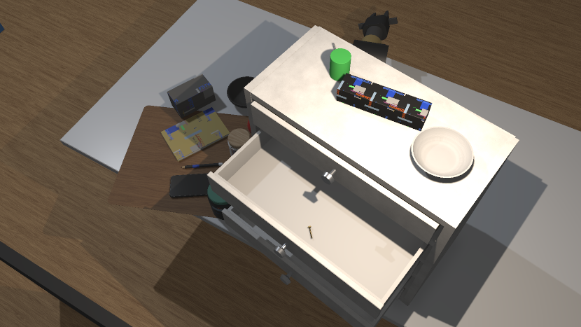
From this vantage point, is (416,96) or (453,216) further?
(416,96)

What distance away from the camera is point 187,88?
155.5 cm

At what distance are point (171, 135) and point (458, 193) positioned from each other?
0.95m

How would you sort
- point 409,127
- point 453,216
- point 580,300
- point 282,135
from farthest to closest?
1. point 580,300
2. point 282,135
3. point 409,127
4. point 453,216

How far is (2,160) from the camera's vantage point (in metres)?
2.28

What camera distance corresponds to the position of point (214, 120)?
156.0cm

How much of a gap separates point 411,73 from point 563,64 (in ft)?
4.30

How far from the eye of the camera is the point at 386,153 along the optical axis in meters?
0.93

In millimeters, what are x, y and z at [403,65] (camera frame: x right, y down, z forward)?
(386, -335, 1674)

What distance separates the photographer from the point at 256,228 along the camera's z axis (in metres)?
1.25

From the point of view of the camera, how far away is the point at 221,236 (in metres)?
2.05

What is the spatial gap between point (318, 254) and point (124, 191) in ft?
2.44

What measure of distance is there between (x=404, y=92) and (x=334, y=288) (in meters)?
0.49

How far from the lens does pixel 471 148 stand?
89.5 cm

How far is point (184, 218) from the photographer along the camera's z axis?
2.10 meters

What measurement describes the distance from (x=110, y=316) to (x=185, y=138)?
2.737 ft

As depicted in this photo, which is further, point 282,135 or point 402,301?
point 402,301

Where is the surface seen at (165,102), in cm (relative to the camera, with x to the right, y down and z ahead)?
(-41.0, -20.0, 161.9)

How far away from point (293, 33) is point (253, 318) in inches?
42.05

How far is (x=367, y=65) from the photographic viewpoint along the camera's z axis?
1042 mm

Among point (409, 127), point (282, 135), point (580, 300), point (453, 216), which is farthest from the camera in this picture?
point (580, 300)

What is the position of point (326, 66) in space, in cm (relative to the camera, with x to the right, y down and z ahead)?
(7.7, -20.5, 104.4)
